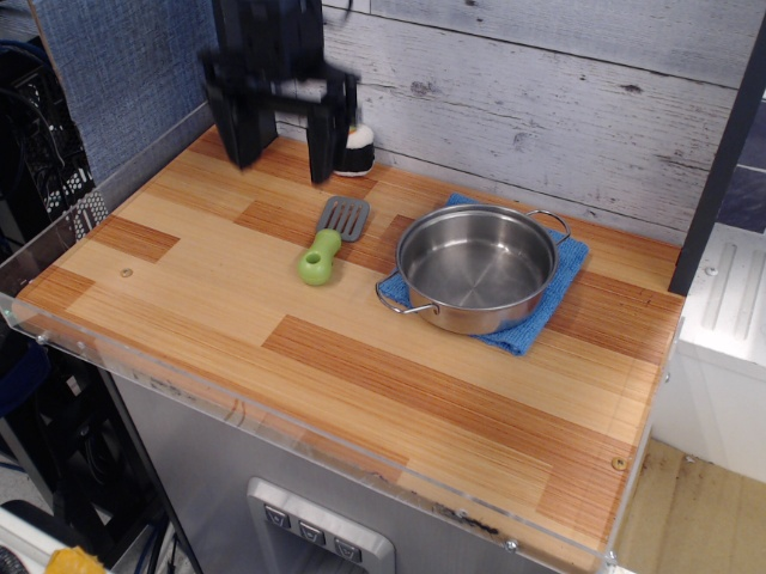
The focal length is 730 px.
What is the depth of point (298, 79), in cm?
40.2
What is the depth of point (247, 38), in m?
0.398
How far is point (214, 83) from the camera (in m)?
0.437
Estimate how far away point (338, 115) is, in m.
0.412
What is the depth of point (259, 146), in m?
0.468
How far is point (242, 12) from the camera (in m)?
0.390
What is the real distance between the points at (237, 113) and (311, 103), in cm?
4.9
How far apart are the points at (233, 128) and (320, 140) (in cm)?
5.8
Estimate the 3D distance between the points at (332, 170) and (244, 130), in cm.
5.9
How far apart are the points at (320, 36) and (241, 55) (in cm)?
4.8
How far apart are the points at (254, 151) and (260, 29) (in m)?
0.091
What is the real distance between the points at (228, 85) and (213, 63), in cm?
1.4
